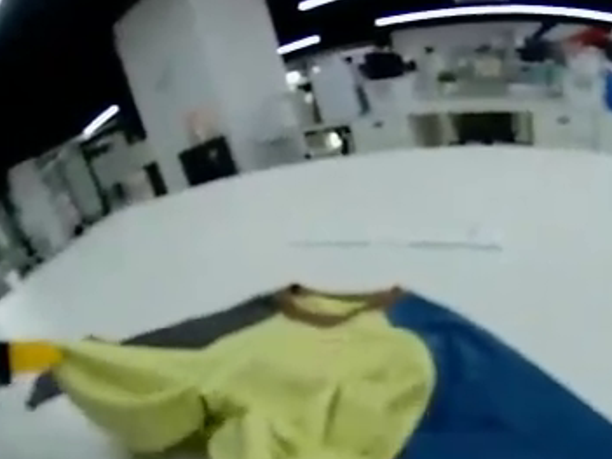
What distance is the spot at (x=95, y=383) from the camera at? In m, please.
0.23 m
What distance is the spot at (x=436, y=130) from the camera at? In m, please.
2.76 m
What distance is the spot at (x=579, y=89) from the camera at? In m, please.
1.70 m
What distance is the spot at (x=290, y=47) from the camera at? In m, please.
5.61 m
